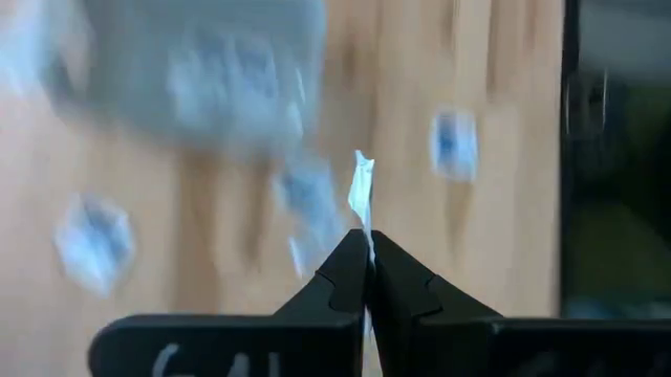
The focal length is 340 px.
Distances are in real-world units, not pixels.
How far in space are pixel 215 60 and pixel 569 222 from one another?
416mm

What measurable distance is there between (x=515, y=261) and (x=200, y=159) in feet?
1.124

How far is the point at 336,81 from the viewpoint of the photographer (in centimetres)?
35.4

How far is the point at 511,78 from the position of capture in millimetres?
388

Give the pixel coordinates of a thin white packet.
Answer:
(361,194)

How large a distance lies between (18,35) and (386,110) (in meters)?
0.352

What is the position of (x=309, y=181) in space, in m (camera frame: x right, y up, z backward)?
(-0.028, 0.010, -0.339)

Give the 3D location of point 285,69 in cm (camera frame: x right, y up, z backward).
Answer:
(-5.3, 12.4, -34.3)

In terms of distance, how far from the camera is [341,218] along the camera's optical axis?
0.340 meters

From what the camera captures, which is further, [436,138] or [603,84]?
[603,84]

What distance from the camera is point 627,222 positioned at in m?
0.391

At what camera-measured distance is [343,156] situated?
347mm

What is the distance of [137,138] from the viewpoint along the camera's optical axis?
31.7cm

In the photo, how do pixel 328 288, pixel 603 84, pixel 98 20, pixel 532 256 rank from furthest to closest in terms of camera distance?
pixel 603 84, pixel 532 256, pixel 98 20, pixel 328 288

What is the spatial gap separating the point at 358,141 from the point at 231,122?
0.417 feet

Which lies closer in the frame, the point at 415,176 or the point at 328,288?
the point at 328,288

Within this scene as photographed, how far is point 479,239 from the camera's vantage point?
0.361 metres

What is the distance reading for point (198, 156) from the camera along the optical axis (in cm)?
32.5
